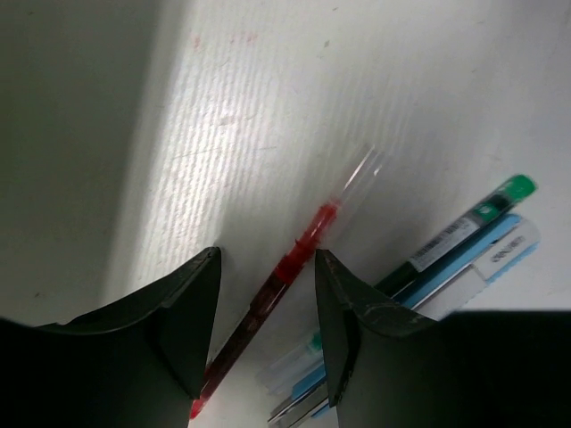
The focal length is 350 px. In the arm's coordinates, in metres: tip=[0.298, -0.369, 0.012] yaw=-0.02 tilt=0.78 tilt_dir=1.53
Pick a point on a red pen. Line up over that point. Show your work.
Red pen: at (294, 259)
Going straight down, the gripper lands at: (266, 256)
Error right in the picture ≈ 0.012 m
Error up in the picture ≈ -0.001 m
Picture right, in the arm's axes = (cos(yaw), sin(yaw)) = (cos(-0.02), sin(-0.02)) = (1.000, -0.020)
Picture up, in the arm's axes = (-sin(yaw), cos(yaw)) = (0.020, 1.000)
Move = error right × picture right + error up × picture up = 0.012 × (1.000, -0.020) + (-0.001) × (0.020, 1.000) = (0.012, -0.001) m
Goal = tip + move = (0.298, -0.369) + (0.012, -0.001) = (0.310, -0.370) m
Length of the move = √(0.012² + (-0.001)²) = 0.012 m
Lined up before moving (within 0.02 m)? 0.012 < 0.02, so yes
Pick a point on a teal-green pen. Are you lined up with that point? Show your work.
Teal-green pen: at (464, 224)
Going straight down, the gripper lands at: (266, 256)
Error right in the picture ≈ 0.082 m
Error up in the picture ≈ 0.015 m
Picture right, in the arm's axes = (cos(yaw), sin(yaw)) = (cos(-0.02), sin(-0.02)) = (1.000, -0.020)
Picture up, in the arm's axes = (-sin(yaw), cos(yaw)) = (0.020, 1.000)
Move = error right × picture right + error up × picture up = 0.082 × (1.000, -0.020) + 0.015 × (0.020, 1.000) = (0.082, 0.013) m
Goal = tip + move = (0.298, -0.369) + (0.082, 0.013) = (0.380, -0.356) m
Length of the move = √(0.082² + 0.013²) = 0.083 m
Lined up (within 0.02 m)? 0.083 ≥ 0.02, so no
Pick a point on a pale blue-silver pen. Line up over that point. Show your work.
Pale blue-silver pen: at (486, 259)
Going straight down, the gripper lands at: (266, 256)
Error right in the picture ≈ 0.091 m
Error up in the picture ≈ 0.001 m
Picture right, in the arm's axes = (cos(yaw), sin(yaw)) = (cos(-0.02), sin(-0.02)) = (1.000, -0.020)
Picture up, in the arm's axes = (-sin(yaw), cos(yaw)) = (0.020, 1.000)
Move = error right × picture right + error up × picture up = 0.091 × (1.000, -0.020) + 0.001 × (0.020, 1.000) = (0.091, -0.001) m
Goal = tip + move = (0.298, -0.369) + (0.091, -0.001) = (0.389, -0.370) m
Length of the move = √(0.091² + (-0.001)²) = 0.091 m
Lined up before moving (within 0.02 m)? 0.091 ≥ 0.02, so no
